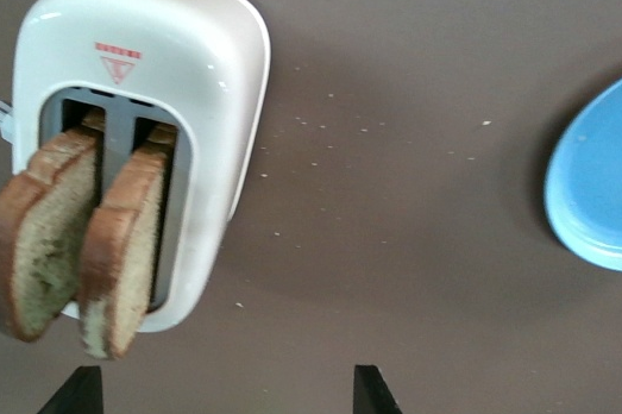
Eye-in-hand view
From the hand's current position, the blue plate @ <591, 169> is to the right.
Relative to the end effector, the bread slice @ <118, 258> falls on the left.
In the camera picture, the jaws need to travel toward the blue plate by going up.
Aiming the end effector at the bread slice @ <118, 258> requires, in the camera image, a move up.
To be level with the blue plate, the gripper must still advance 24.1 centimetres.
